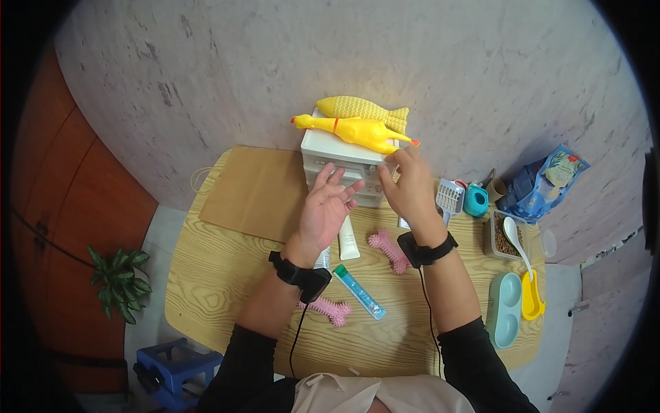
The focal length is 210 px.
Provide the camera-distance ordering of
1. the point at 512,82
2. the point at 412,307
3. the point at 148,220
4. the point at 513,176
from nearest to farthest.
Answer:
the point at 512,82 → the point at 412,307 → the point at 513,176 → the point at 148,220

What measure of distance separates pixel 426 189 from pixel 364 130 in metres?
0.15

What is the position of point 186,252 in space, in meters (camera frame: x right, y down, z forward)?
(-0.418, 0.142, 0.475)

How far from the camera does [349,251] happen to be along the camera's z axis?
479mm

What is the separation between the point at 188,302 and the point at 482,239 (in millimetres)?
823

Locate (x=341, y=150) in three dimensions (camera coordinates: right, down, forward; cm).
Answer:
(1.1, -9.8, 40.1)

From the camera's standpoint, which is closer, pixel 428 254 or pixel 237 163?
pixel 428 254

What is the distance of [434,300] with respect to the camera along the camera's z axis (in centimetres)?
30.9

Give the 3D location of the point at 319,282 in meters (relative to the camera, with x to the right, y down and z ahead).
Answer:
(-0.026, 0.133, 0.331)

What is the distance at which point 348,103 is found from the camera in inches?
15.90

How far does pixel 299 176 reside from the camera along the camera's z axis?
1.883ft

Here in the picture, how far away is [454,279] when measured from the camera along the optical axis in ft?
0.95

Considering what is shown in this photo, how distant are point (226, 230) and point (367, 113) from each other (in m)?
0.44

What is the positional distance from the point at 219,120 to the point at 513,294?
98.4 cm

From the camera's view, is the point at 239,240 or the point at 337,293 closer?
the point at 337,293

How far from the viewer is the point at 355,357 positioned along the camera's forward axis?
0.37 m

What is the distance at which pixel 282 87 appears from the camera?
424mm

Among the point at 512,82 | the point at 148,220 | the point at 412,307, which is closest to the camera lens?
the point at 512,82

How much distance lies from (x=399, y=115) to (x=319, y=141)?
183mm

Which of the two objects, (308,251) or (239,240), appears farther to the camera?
(239,240)

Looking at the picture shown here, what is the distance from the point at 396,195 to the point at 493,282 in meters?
0.42

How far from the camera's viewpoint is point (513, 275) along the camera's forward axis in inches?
15.60

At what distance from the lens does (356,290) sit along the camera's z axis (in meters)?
0.44
